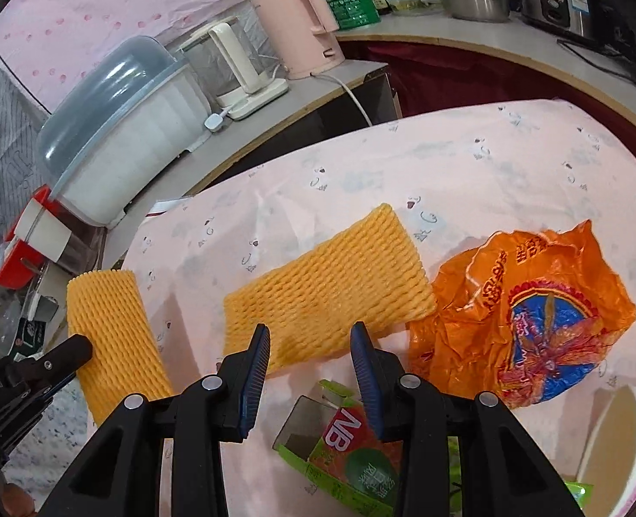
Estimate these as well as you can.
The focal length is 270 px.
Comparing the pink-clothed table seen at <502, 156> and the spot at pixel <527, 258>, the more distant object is the pink-clothed table seen at <502, 156>.
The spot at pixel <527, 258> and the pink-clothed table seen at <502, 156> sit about 4.4 inches from each other.
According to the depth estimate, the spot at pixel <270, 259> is 8.1 inches from the camera.
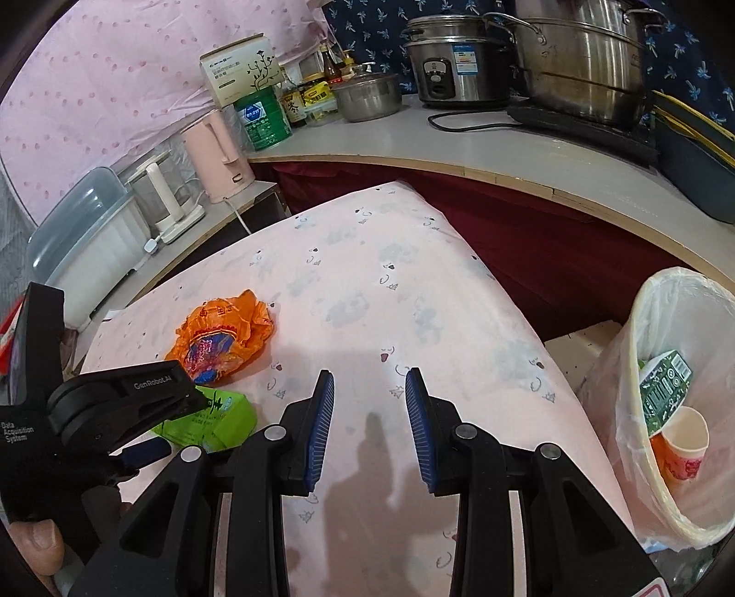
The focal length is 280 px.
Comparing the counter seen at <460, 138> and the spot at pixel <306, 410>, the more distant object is the counter seen at <460, 138>.
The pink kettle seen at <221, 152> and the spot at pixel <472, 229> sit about 24.5 inches from each other.
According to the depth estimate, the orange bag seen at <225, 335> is 8.9 inches from the camera.
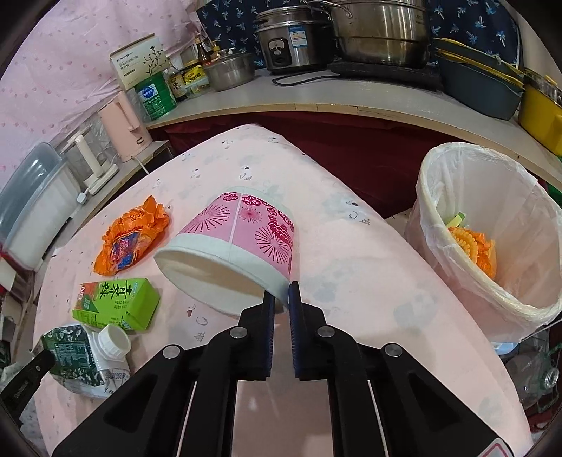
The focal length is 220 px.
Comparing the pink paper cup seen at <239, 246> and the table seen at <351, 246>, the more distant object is the table.
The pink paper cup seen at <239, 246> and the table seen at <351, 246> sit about 3.6 inches from each other.
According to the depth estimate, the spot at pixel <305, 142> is 20.1 inches from the camera.
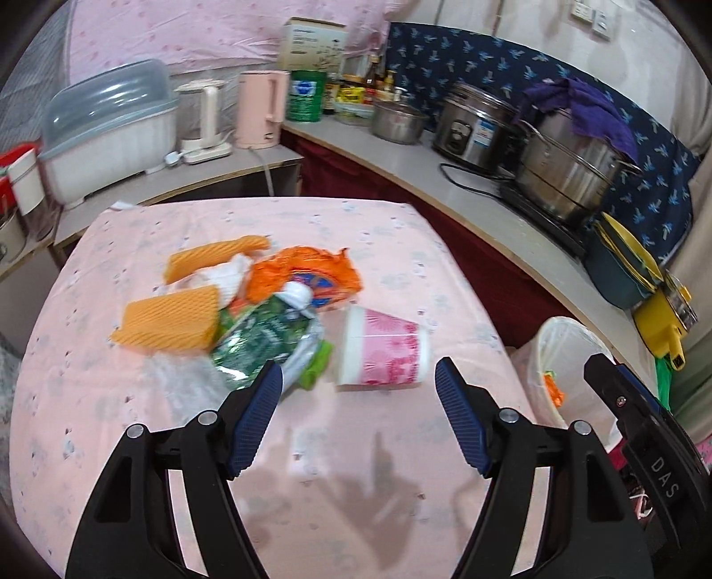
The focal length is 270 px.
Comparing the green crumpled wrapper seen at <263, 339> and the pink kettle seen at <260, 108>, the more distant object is the pink kettle.
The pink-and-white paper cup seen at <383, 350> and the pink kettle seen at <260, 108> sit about 28.7 inches from each other.
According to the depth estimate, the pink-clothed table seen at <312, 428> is 8.5 inches from the camera.
